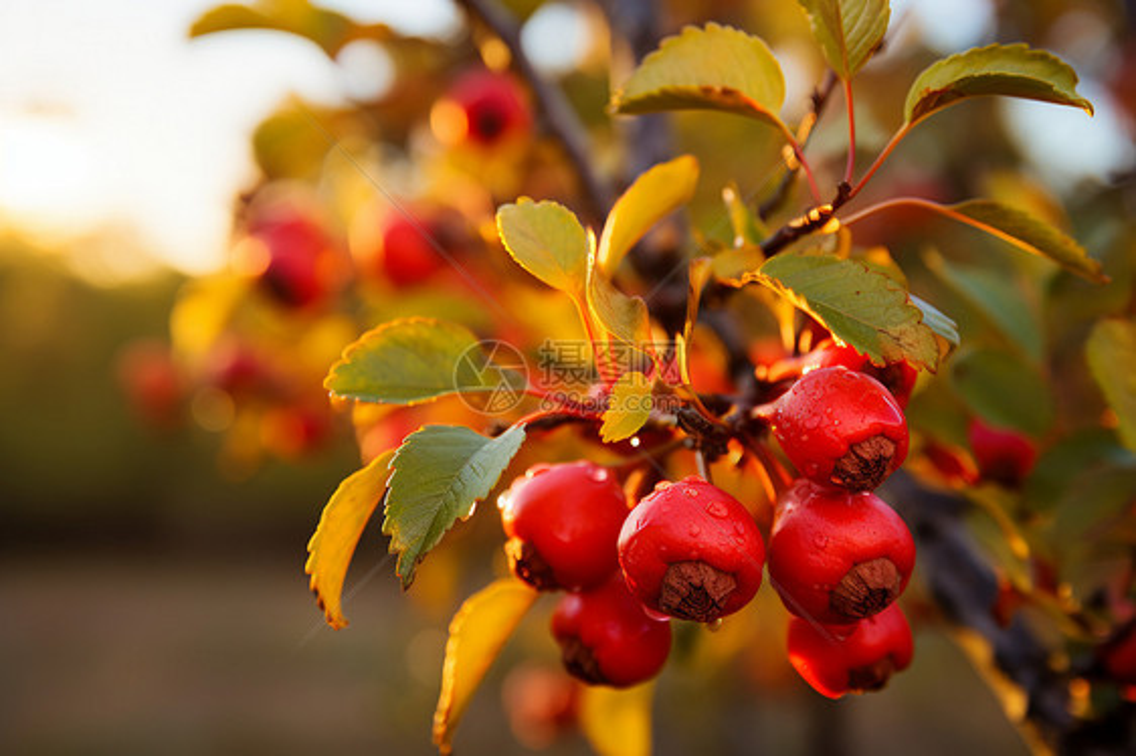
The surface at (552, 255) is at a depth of 5.4 in.
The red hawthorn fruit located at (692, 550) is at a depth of 4.8 in.
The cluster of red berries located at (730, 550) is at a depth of 4.9 in.
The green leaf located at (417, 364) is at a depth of 5.8 in.
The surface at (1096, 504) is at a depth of 6.9 in.
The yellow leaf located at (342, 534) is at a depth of 5.3 in.
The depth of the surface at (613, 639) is 5.6 in.
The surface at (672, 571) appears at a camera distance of 4.9 in.
